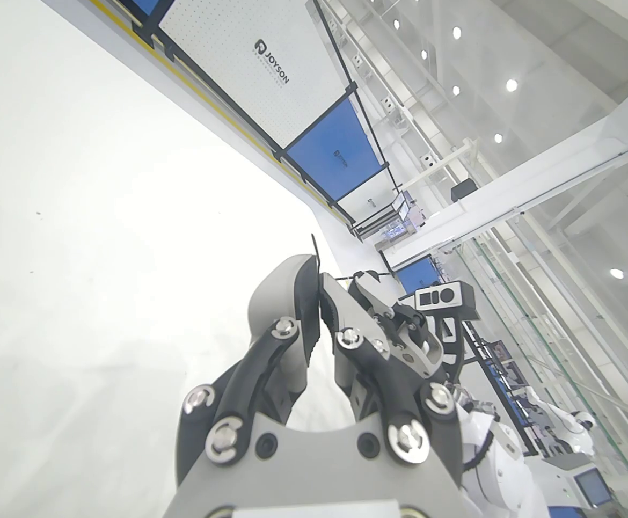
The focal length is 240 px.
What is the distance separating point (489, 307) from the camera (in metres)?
4.200

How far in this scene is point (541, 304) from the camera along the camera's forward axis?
3.802 m

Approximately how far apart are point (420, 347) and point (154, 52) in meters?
2.127

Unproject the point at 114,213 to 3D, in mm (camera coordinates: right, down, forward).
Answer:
(-184, -41, 219)

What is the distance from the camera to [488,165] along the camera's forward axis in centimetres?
366.5

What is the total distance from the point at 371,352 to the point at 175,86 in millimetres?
2023

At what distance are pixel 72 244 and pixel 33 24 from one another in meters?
0.246

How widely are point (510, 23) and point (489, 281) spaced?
3.452 meters

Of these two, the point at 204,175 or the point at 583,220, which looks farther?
the point at 583,220

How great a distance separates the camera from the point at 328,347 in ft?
1.418

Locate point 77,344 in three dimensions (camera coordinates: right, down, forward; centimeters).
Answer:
(-15.8, 5.7, 15.8)

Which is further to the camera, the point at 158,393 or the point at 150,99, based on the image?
the point at 150,99

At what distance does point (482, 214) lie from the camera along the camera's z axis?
2.554 meters

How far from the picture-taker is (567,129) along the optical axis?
2.547 metres

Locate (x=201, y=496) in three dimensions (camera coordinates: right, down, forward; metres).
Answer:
(-0.025, 0.052, 0.052)

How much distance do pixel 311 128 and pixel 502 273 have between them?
4058 mm

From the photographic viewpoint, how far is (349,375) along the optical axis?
0.086 m

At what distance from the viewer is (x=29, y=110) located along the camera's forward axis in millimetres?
196

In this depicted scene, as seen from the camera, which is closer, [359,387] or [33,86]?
[359,387]

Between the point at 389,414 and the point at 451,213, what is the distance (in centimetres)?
317.1

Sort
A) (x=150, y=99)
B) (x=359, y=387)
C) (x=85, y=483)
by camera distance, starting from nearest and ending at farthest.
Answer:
(x=359, y=387) → (x=85, y=483) → (x=150, y=99)

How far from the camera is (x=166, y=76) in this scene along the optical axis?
1470 mm

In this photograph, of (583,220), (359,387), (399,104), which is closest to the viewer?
(359,387)
